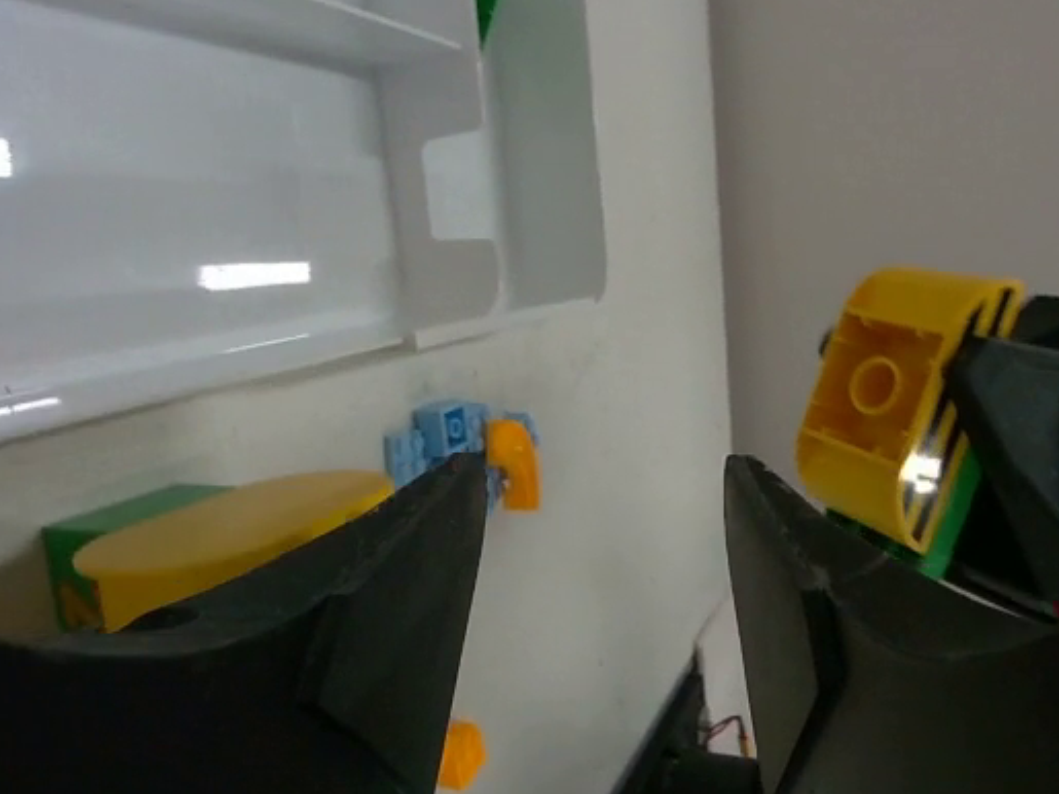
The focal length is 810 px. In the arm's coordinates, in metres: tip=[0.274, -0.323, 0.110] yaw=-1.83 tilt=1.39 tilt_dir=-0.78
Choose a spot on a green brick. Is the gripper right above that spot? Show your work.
Green brick: pixel (68, 535)
Where the gripper would land: (292, 473)
Offset right in the picture ≈ -0.032 m
Offset up in the picture ≈ -0.012 m
Picture right, in the arm's axes = (cos(yaw), sin(yaw)) = (cos(-1.83), sin(-1.83)) = (-0.256, -0.967)
Picture up, in the arm's axes = (-sin(yaw), cos(yaw)) = (0.967, -0.256)
Move = offset right × picture right + offset up × picture up = -0.032 × (-0.256, -0.967) + (-0.012) × (0.967, -0.256) = (-0.003, 0.034) m
Goal = tip + move = (0.274, -0.323) + (-0.003, 0.034) = (0.271, -0.289) m
Length of the move = √((-0.003)² + 0.034²) = 0.034 m
Lined up (within 0.02 m)? 0.034 ≥ 0.02, so no
